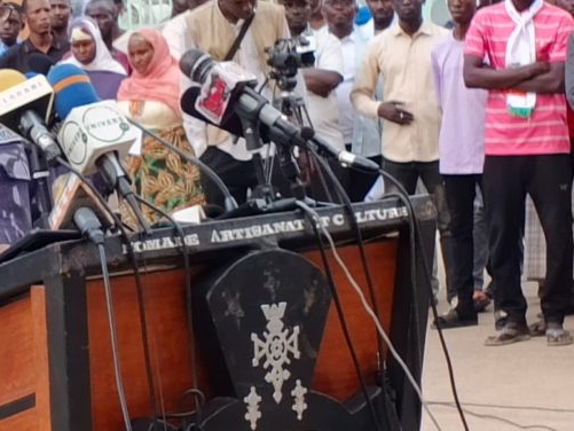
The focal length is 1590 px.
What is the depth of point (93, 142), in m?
2.56
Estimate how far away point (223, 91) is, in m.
3.21
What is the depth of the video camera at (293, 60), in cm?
650.4
